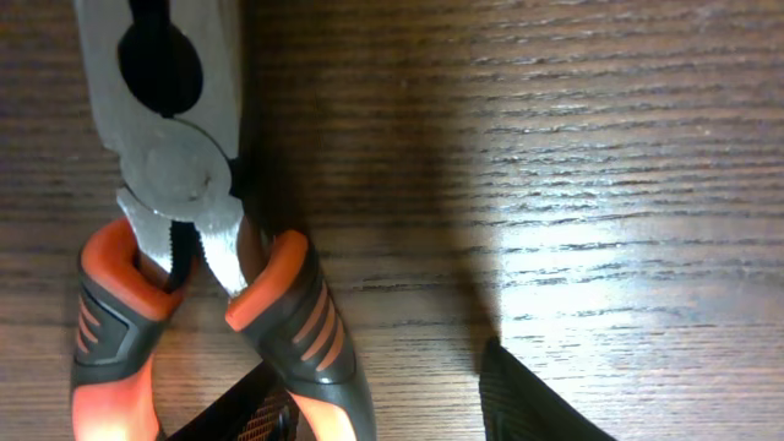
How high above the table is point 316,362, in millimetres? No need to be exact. Its height is 17 mm.
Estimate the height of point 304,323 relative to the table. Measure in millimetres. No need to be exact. Its height is 16 mm.
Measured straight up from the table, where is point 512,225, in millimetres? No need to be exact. It's 0 mm up.
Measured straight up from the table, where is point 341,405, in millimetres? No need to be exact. Its height is 17 mm.
